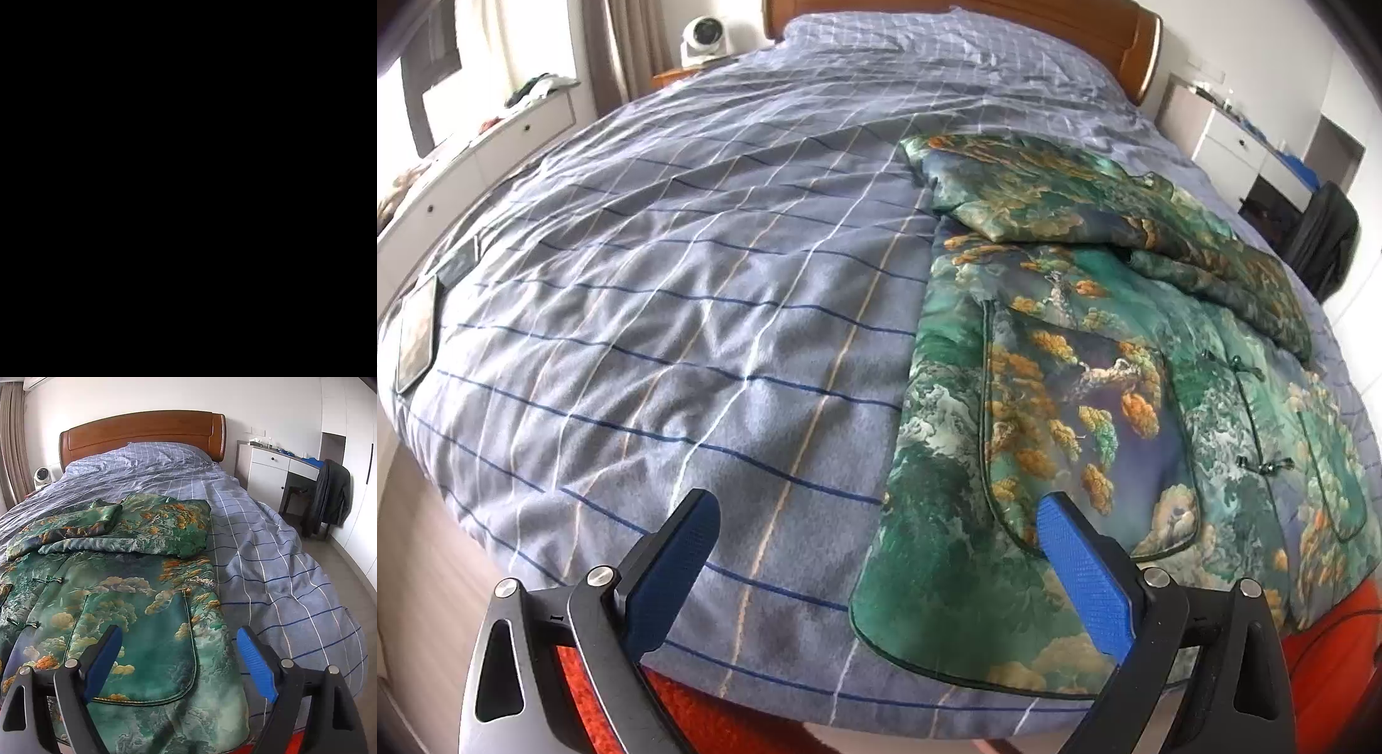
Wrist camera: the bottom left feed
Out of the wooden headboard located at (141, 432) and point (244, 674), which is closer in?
point (244, 674)

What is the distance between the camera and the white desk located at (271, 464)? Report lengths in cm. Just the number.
133.6

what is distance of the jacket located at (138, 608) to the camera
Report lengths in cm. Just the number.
20.3

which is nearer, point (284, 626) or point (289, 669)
point (289, 669)

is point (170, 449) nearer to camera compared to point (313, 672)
no

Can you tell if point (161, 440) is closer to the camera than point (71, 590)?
no

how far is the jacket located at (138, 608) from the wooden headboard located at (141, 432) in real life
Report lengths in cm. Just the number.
184.0

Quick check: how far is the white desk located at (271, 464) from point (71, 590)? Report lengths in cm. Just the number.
175.7

